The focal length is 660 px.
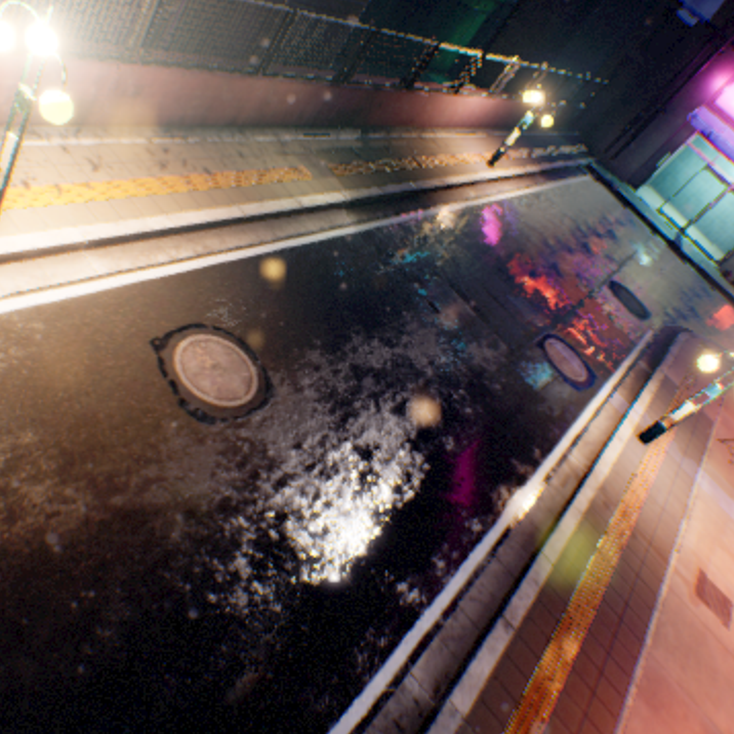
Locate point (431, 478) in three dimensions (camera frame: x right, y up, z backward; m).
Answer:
(0.82, -1.43, -8.68)

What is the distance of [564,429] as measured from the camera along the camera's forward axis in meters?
11.5

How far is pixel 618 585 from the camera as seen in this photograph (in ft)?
30.1

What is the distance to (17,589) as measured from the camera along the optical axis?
199 inches

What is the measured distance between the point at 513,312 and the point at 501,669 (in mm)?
7719

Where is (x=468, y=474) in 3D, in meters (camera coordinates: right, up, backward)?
(1.37, -1.45, -9.18)

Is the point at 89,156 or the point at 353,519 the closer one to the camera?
the point at 353,519

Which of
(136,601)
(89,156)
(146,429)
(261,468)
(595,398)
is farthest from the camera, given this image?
(595,398)

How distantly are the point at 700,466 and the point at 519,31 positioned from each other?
54.3 ft

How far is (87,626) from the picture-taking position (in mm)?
5189

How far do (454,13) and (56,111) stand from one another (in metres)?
41.4

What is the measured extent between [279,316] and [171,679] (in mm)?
4863

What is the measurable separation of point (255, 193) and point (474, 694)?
748 cm

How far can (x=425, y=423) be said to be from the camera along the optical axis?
9.35 meters

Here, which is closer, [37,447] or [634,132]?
[37,447]

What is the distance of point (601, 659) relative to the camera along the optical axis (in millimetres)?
8074

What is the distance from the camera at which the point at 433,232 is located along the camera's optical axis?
13628 millimetres

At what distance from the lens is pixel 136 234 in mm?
8064

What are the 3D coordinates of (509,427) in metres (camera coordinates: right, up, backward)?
(2.23, -0.92, -10.54)

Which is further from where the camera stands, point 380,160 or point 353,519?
point 380,160

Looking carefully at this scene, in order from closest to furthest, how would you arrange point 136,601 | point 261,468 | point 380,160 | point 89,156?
point 136,601 < point 261,468 < point 89,156 < point 380,160

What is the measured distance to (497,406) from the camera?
422 inches

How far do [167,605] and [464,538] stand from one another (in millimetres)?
3951
